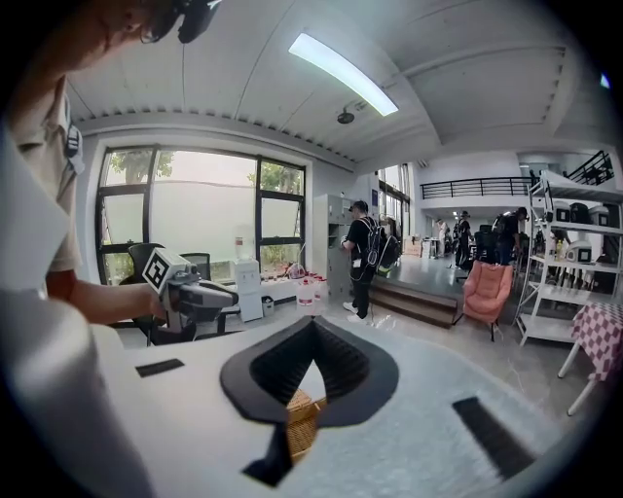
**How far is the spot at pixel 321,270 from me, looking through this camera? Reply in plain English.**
That's 2.52 m.

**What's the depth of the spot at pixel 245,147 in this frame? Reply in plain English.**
Its depth is about 2.05 m.

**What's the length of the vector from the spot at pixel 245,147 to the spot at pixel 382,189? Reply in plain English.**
Looks like 4.47 m.

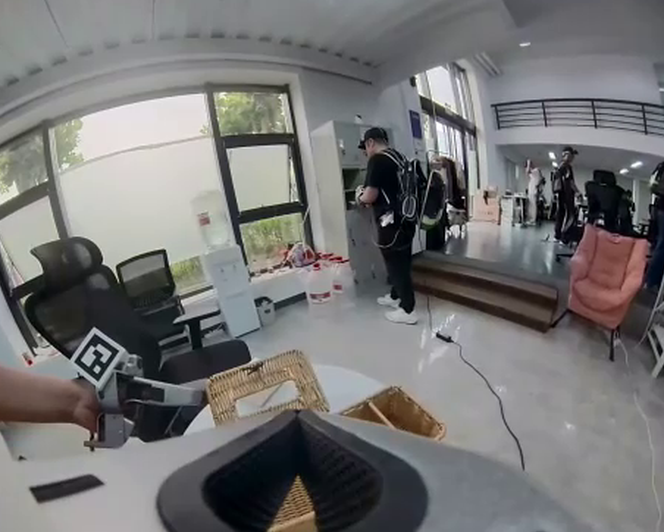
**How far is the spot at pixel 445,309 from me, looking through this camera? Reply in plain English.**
That's 2.07 m.

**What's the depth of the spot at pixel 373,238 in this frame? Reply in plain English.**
Its depth is about 2.59 m.

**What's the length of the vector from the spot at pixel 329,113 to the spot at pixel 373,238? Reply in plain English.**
Looks like 1.64 m.

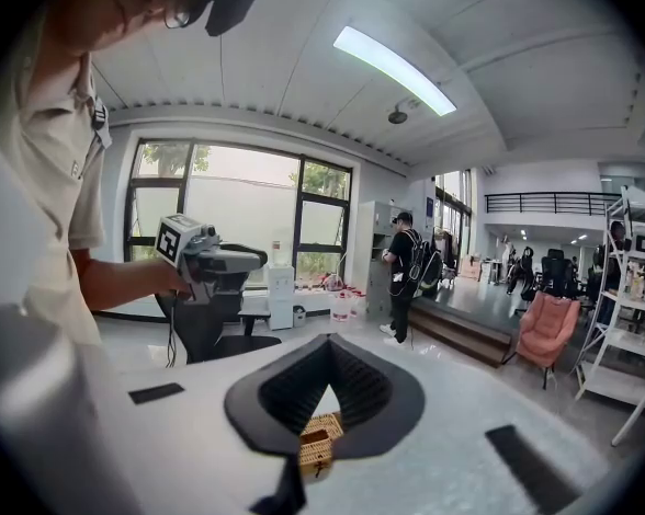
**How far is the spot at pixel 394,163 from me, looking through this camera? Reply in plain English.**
That's 2.83 m.

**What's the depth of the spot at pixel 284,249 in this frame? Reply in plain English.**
Its depth is about 2.10 m.

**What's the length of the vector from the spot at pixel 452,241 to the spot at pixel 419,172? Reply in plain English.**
Looks like 2.13 m.

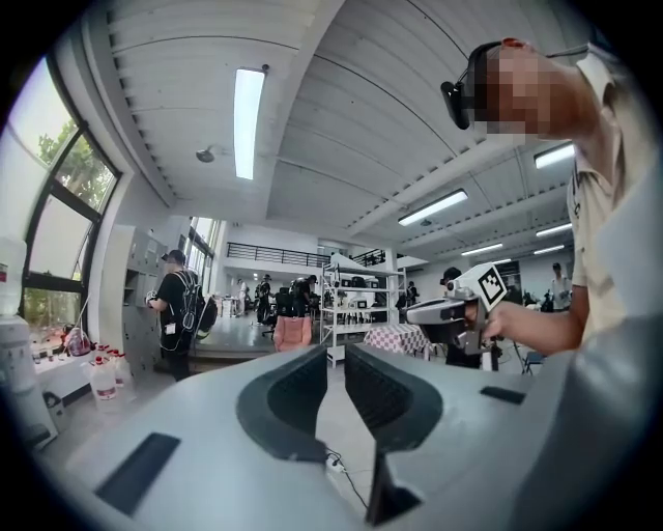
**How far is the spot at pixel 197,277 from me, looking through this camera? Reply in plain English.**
That's 3.51 m.

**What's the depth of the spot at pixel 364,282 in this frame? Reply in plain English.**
Its depth is about 3.31 m.

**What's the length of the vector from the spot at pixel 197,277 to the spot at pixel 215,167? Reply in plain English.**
Looks like 3.23 m.

